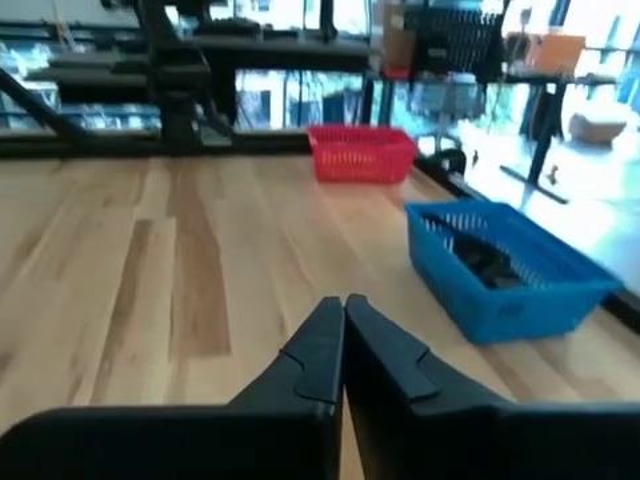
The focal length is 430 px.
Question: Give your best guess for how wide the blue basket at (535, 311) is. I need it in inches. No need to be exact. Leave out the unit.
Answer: 6

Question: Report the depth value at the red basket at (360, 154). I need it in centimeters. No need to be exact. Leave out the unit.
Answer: 59

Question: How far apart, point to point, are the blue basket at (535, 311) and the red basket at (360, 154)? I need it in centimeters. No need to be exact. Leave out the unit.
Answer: 34

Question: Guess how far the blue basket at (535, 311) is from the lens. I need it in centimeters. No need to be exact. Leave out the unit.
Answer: 30

